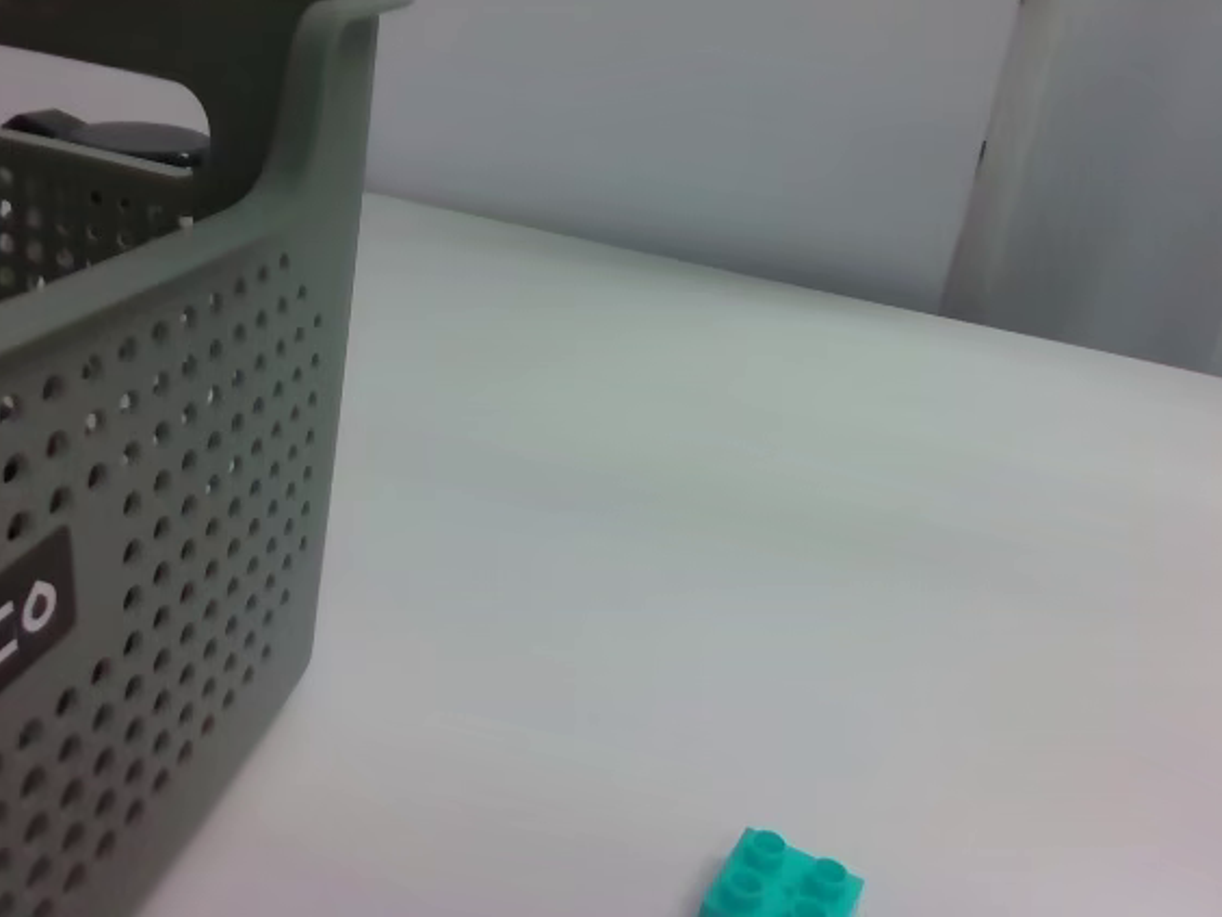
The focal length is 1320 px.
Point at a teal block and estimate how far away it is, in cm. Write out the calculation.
Location: (781, 881)
Endpoints: (716, 872), (850, 872)
Span in pixels = 850 - 716 = 134 px
Physical span ~ 3.3 cm
Depth = focal length * physical span / span in pixels = 1320 * 3.3 / 134 = 32.5 cm
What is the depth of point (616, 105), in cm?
82.5
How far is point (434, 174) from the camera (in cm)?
86.7
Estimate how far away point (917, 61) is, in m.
0.78
